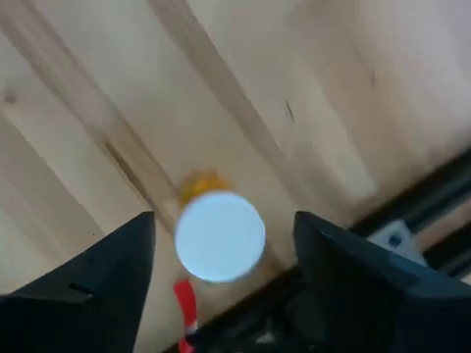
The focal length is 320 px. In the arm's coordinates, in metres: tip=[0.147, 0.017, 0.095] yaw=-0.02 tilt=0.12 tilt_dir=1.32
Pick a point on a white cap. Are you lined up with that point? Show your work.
White cap: pixel (220, 235)
Where the gripper would land: (222, 195)
Offset right in the image ≈ -0.001 m
Offset up in the image ≈ -0.019 m
Image right, in the arm's axes = (cos(yaw), sin(yaw)) = (cos(-0.02), sin(-0.02)) = (1.000, -0.020)
Image up, in the arm's axes = (-sin(yaw), cos(yaw)) = (0.020, 1.000)
Move = offset right × image right + offset up × image up = -0.001 × (1.000, -0.020) + (-0.019) × (0.020, 1.000) = (-0.001, -0.019) m
Goal = tip + move = (0.147, 0.017) + (-0.001, -0.019) = (0.146, -0.002) m
Distance to move = √((-0.001)² + (-0.019)²) = 0.019 m
Lined up (within 0.02 m)? 0.019 < 0.02, so yes
